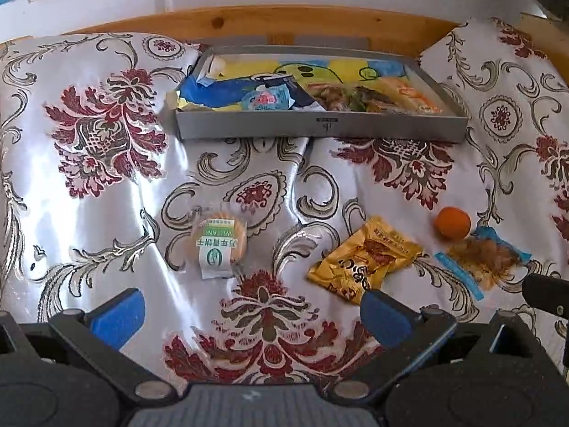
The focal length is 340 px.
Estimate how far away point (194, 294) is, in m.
0.27
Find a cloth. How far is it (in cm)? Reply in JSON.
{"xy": [21, 176], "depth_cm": 25.3}
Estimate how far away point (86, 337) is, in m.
0.08
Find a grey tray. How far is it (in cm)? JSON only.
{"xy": [319, 127], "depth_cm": 36.3}
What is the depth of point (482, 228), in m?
0.29
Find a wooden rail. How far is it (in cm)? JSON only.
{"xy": [295, 22], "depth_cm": 51.8}
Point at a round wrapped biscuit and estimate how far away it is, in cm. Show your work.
Position in the image: (219, 244)
Edges: (218, 211), (221, 277)
Span in the image = sqrt((221 - 218)^2 + (277 - 211)^2) = 66 px
Actual span ≈ 5.7 cm
Distance from the camera = focal length * actual span / span in the image = 340 * 5.7 / 66 = 29.4 cm
